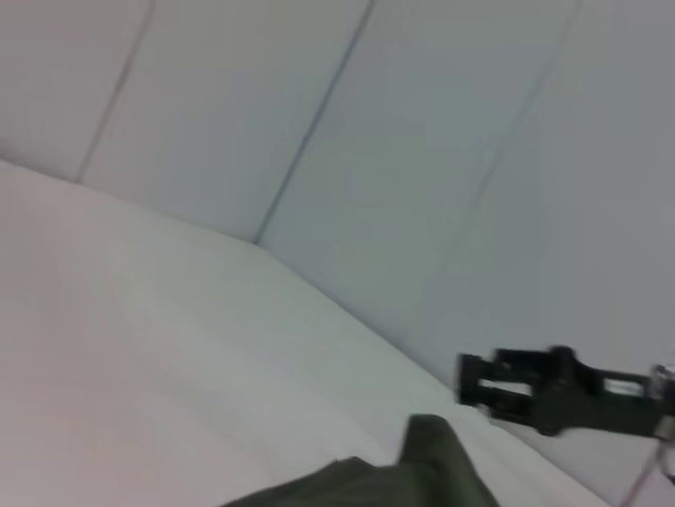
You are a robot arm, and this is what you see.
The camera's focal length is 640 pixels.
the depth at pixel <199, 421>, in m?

0.456 m.

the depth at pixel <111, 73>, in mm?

954 mm.

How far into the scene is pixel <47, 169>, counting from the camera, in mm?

944 mm.

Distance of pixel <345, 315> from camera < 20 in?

No.

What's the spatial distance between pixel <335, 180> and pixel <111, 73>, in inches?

17.0 in.

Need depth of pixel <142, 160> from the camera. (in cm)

104.2 cm.

